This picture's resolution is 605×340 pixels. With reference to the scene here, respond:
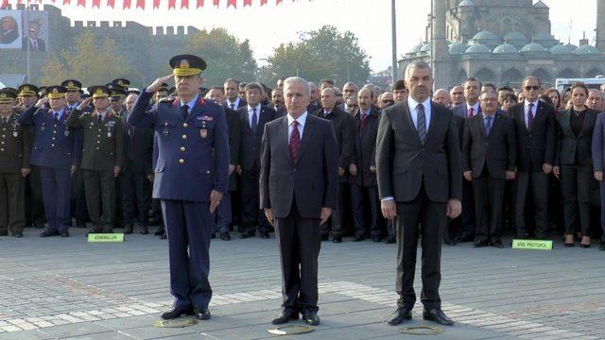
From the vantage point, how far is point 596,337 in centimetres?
755

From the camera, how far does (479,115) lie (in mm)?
13609

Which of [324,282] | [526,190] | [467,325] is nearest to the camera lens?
[467,325]

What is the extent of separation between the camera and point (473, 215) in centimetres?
1400

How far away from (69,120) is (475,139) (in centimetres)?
579

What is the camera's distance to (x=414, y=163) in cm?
813

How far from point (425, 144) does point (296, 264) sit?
145cm

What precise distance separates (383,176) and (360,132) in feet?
19.5

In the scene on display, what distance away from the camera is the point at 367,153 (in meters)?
14.1

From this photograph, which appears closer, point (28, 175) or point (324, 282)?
point (324, 282)

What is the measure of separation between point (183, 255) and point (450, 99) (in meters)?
7.56

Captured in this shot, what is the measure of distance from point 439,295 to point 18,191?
27.3 ft

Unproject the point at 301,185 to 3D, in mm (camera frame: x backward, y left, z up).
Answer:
(-8203, 12, -127)

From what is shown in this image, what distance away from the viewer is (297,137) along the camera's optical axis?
830 centimetres

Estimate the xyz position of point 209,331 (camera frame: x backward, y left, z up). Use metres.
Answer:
(-7.78, 0.72, -1.24)

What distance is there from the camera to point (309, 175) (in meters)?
8.24

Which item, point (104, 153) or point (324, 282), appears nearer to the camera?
point (324, 282)

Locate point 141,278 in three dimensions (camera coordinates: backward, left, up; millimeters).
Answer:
(-10516, 1677, -1126)

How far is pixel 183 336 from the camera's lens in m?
7.57

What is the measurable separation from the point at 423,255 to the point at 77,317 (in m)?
2.88

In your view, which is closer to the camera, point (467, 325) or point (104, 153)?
point (467, 325)

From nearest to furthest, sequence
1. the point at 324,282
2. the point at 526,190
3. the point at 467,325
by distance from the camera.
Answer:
1. the point at 467,325
2. the point at 324,282
3. the point at 526,190

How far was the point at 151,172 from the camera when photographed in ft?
48.6
